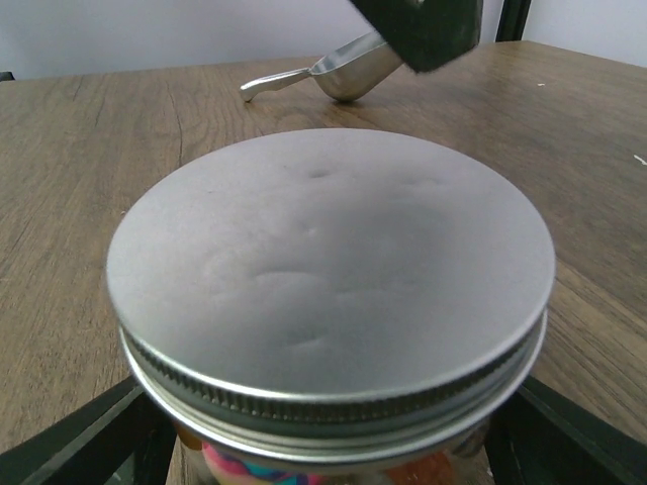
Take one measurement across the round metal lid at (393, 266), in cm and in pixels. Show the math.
Actual size ≈ 7.7 cm
Edge pixels: (107, 266), (554, 266)
Size in pixels = 554 − 107 = 447 px
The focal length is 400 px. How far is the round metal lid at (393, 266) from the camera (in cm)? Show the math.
Distance = focal length × actual size / size in pixels = 400 × 7.7 / 447 = 6.9 cm
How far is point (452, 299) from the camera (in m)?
0.061
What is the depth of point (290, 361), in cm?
5.4
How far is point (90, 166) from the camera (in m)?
0.254
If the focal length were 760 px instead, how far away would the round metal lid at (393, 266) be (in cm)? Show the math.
Distance = focal length × actual size / size in pixels = 760 × 7.7 / 447 = 13.1 cm
